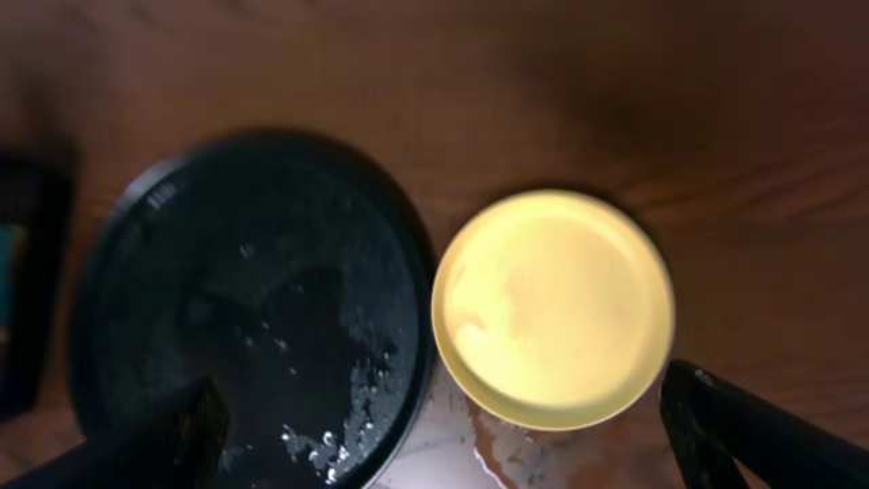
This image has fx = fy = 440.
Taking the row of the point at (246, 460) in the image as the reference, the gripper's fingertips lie above it.
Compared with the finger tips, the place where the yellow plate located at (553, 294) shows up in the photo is higher.
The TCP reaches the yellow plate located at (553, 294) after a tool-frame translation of 10.2cm to the right, 12.3cm down and 25.1cm forward.
